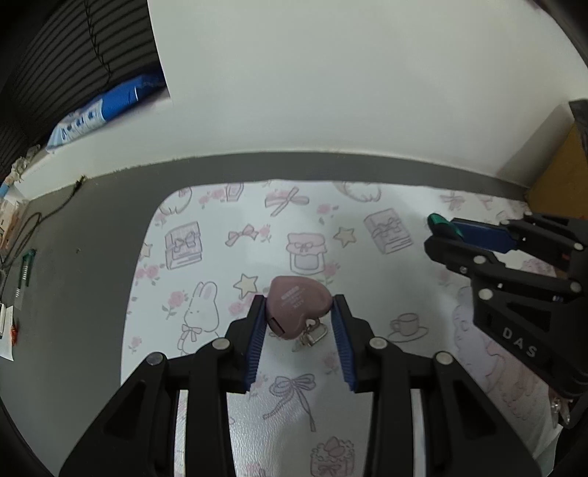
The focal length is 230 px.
The small pink keychain charm @ (297, 300) — how wide is it in reality? Roughly is fine. Spell it out.
twenty-nine millimetres
i need the depth for the small pink keychain charm @ (297, 300)
Roughly is fine. Spell it out.
one hundred seven millimetres
